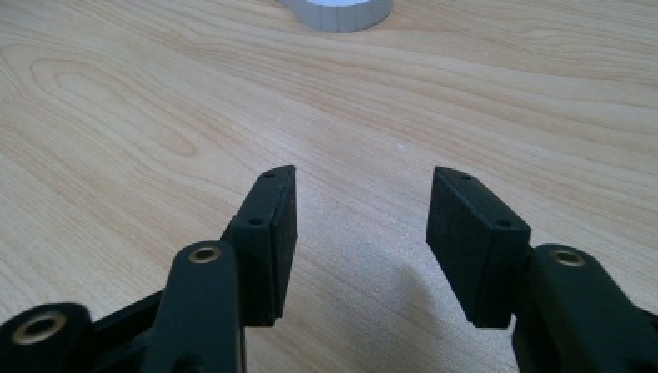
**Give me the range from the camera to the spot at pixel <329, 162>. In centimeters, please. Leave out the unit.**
14.7

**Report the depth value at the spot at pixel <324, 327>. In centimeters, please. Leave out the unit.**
11.1

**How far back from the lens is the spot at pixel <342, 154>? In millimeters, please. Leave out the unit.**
149

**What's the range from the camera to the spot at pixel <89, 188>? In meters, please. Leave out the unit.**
0.146

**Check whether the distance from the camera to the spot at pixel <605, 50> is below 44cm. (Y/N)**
Y.

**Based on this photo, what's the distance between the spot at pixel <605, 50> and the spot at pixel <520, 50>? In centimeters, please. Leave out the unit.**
4.2

